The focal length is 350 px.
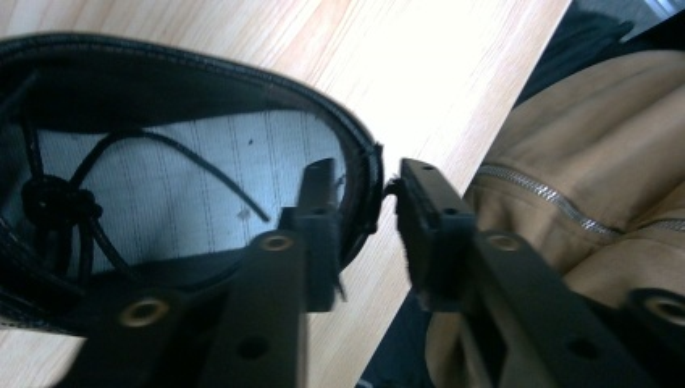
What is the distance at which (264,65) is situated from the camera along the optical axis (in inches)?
7.07

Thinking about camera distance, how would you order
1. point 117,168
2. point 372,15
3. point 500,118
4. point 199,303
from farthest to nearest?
point 500,118
point 372,15
point 117,168
point 199,303

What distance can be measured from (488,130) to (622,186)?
3.32 inches

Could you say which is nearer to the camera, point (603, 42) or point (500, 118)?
point (500, 118)

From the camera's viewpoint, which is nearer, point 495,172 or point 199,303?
point 199,303

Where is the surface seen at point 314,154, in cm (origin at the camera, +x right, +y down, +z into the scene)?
(-1.4, -2.0, 18.3)

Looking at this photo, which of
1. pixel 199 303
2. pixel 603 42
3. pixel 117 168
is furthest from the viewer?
pixel 603 42

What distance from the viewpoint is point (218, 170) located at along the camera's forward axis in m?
0.176

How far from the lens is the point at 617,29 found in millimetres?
301

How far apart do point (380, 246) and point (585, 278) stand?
0.379 ft

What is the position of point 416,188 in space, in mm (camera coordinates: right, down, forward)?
(21, -1, 96)

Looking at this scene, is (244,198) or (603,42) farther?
(603,42)

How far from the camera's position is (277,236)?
7.9 centimetres

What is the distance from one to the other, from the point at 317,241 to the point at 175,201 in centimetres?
11.9

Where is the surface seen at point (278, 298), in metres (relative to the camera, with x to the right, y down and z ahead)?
(-0.011, 0.018, 0.060)

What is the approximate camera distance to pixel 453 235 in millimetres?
80

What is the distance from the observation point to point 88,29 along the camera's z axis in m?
0.160

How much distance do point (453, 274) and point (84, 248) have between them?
169mm

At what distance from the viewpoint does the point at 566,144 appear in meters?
0.221

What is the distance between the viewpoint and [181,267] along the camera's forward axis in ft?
0.582

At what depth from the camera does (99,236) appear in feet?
0.546

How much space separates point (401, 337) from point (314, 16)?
0.752 feet
